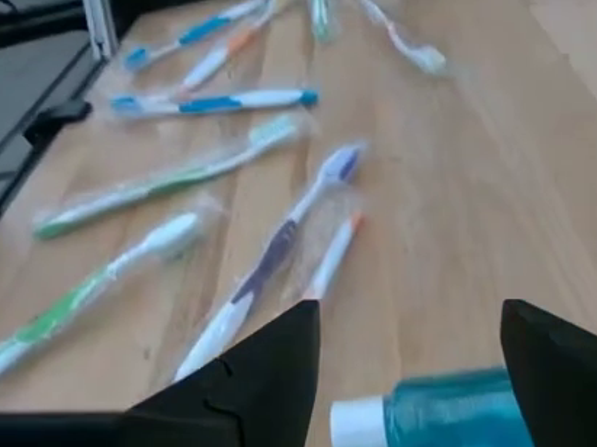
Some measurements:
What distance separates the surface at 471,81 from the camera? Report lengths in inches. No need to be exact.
Looks like 13 in.

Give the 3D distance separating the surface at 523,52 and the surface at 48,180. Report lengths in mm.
The distance is about 374 mm.

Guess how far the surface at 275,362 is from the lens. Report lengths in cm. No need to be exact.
Approximately 7 cm.

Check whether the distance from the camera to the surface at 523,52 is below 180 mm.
No.

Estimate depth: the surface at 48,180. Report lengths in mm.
Approximately 391 mm.

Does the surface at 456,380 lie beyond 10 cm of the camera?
Yes.

